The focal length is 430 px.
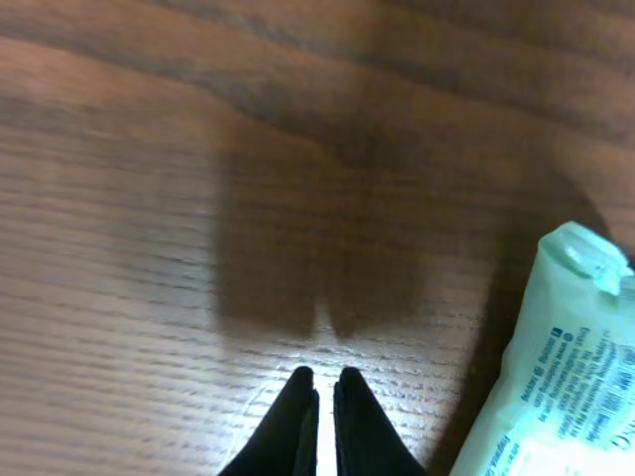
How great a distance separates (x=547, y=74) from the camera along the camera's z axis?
96 millimetres

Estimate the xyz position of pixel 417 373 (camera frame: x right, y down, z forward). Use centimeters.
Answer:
(2.6, 3.5, 11.0)

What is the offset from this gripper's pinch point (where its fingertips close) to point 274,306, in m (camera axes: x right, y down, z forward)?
(-0.011, -0.017, 0.013)

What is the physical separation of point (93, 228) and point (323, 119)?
62 mm

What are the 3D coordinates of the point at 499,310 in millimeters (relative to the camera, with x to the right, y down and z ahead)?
(45, 18, 106)

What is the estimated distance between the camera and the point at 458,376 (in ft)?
0.359

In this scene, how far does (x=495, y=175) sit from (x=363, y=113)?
1.36 inches

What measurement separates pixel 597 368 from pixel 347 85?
79 millimetres

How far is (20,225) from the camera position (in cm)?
10.7

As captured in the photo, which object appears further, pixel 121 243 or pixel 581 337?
pixel 121 243

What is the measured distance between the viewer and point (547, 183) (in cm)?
10.0

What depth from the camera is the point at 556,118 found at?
3.83 inches

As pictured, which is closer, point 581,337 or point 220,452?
point 581,337

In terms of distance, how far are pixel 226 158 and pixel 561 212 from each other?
0.081 metres

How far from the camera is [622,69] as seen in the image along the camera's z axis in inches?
3.73

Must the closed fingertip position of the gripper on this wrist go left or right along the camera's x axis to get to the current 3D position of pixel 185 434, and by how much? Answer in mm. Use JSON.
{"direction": "left", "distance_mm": 35}

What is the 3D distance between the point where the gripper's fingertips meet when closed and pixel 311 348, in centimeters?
1.6

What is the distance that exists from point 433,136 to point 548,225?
35 mm

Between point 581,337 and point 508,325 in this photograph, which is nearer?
point 581,337

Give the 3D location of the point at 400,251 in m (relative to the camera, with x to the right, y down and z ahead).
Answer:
(0.020, 0.003, 0.105)

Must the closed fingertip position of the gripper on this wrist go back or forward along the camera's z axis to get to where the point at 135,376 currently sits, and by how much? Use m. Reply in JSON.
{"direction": "forward", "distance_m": 0.017}

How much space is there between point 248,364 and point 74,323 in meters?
0.046

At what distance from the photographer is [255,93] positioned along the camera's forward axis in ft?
0.327

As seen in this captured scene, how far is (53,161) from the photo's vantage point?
0.104 metres

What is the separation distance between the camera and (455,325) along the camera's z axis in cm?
10.7
